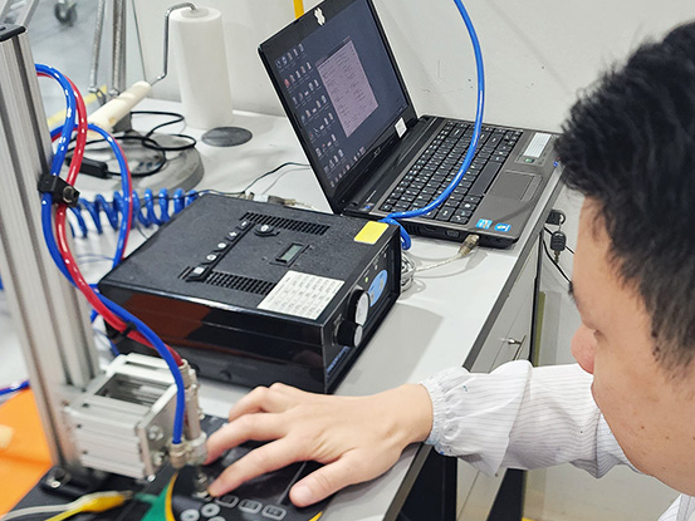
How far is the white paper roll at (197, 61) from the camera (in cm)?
154.6
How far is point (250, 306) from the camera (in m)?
0.979
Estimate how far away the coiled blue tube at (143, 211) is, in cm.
128.5
